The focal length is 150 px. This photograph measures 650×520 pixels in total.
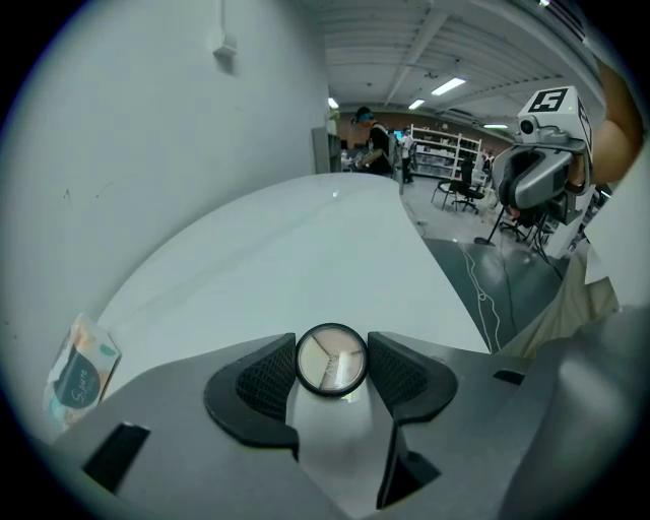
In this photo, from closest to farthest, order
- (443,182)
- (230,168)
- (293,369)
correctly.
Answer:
1. (293,369)
2. (230,168)
3. (443,182)

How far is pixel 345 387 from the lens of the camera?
7.5 cm

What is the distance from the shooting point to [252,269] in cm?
18.0

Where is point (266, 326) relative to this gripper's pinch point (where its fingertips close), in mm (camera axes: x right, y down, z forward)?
(-62, 6, 14)

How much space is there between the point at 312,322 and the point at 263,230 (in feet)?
0.645

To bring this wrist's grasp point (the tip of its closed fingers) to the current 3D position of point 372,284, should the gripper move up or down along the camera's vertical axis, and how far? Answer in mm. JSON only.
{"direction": "up", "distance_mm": 27}

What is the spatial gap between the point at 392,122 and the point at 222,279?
585.5cm

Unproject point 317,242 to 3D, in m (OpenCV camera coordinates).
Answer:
(-0.015, -0.025, 0.218)

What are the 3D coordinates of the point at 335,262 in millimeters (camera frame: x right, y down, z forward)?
(9, 4, 184)

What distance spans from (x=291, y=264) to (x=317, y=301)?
63mm

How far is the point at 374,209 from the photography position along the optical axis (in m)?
0.302

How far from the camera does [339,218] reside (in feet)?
0.896

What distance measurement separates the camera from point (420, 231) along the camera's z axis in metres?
1.990

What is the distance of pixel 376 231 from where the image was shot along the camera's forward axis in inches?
9.31

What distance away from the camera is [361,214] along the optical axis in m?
0.285

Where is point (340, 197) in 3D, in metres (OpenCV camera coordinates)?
(0.032, -0.156, 0.369)

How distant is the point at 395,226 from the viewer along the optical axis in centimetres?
24.6

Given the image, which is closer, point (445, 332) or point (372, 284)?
point (445, 332)

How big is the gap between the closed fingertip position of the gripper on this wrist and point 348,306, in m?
0.031

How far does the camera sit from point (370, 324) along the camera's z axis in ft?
0.401

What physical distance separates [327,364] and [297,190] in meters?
0.467

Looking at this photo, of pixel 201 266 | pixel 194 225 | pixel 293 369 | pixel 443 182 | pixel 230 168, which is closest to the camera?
pixel 293 369

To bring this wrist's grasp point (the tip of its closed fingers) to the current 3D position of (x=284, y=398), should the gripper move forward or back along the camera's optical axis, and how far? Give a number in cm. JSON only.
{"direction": "back", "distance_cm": 3.8}

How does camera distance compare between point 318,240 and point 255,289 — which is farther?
point 318,240

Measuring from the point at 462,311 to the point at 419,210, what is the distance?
117.88 inches

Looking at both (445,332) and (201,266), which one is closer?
(445,332)

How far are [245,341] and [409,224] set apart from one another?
0.940 feet
